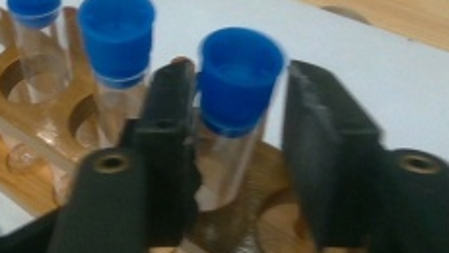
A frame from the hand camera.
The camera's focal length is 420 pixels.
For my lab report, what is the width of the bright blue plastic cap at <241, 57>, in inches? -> 0.5 in
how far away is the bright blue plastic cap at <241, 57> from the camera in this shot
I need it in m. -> 0.072 m
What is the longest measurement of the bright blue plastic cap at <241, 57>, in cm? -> 1.8 cm
